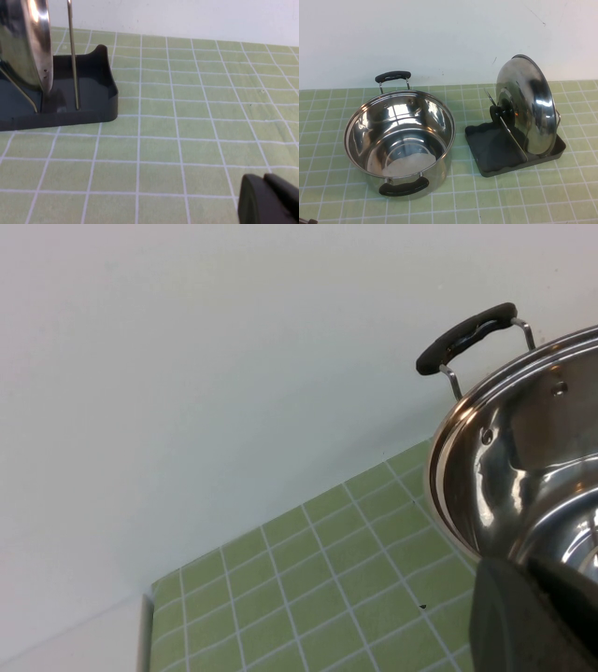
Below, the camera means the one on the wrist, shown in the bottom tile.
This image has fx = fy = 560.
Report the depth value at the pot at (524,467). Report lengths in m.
0.409m

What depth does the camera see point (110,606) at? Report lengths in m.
0.622m

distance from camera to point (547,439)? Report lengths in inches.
16.1in

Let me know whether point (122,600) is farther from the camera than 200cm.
Nope

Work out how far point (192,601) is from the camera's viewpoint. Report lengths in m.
0.571m

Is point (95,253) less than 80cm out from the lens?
Yep

